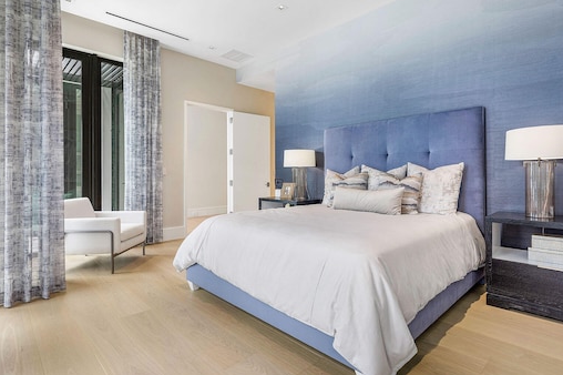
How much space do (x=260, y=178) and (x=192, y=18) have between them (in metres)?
3.08

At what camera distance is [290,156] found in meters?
4.33

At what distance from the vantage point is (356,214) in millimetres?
2747

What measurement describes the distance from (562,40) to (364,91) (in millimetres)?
1940

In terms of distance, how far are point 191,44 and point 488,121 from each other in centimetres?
422

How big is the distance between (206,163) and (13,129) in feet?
16.1

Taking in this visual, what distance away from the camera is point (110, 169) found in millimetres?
4743

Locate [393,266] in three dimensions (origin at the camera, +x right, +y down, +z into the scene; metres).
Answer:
(0.59, 0.41, 1.56)

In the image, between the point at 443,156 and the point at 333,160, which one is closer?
the point at 443,156

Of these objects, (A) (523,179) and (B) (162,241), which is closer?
(A) (523,179)

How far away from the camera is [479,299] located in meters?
2.48

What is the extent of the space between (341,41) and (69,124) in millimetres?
3781

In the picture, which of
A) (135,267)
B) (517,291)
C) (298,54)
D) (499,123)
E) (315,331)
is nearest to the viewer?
(315,331)

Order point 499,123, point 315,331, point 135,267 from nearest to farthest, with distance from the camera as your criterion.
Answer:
point 315,331 < point 499,123 < point 135,267

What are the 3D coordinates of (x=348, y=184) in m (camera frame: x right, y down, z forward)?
(0.75, -0.03, 3.32)

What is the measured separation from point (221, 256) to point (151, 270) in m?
1.61

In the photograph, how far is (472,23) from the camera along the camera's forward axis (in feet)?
9.24

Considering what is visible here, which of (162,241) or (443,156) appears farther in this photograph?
(162,241)

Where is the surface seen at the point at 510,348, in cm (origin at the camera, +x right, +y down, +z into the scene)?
(138, 97, 175)

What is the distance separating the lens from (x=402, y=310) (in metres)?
1.51

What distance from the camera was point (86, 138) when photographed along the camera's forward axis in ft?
14.5

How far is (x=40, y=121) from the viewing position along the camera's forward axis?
2828mm

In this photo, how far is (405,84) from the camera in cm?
337
